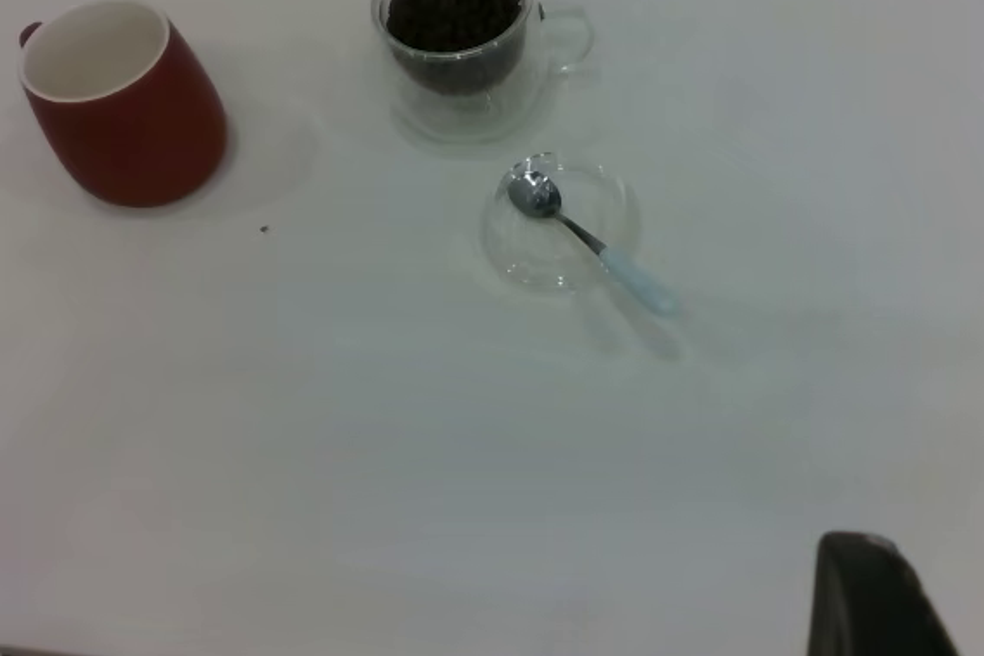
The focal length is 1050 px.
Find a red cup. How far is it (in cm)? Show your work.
Location: (125, 106)
Endpoints: (47, 141), (202, 64)
Size in pixels = sqrt((202 - 47)**2 + (141 - 64)**2) = 173 px
Physical size ~ 9.0 cm
Depth = focal length * physical size / size in pixels = 1050 * 9.0 / 173 = 54.6 cm
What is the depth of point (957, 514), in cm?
47.1
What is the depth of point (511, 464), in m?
0.50
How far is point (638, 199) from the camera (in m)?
0.57
